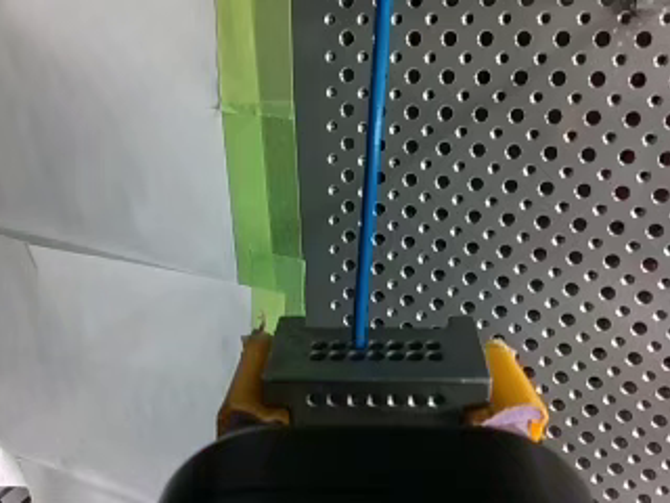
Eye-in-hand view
Of the dark connector near (377, 365) and the surface at (302, 130), the one in front from the camera's view is the dark connector near (377, 365).
Of the surface at (340, 82) and the surface at (109, 460), the one in front from the camera's view is the surface at (340, 82).
Of the surface at (507, 95) and the surface at (114, 57), the one in front from the camera's view is the surface at (507, 95).
Of the surface at (459, 42) and the surface at (105, 283), the one in front from the camera's view is the surface at (459, 42).
The actual distance between the dark connector near (377, 365) and the surface at (340, 82) is close to 29.2 cm.
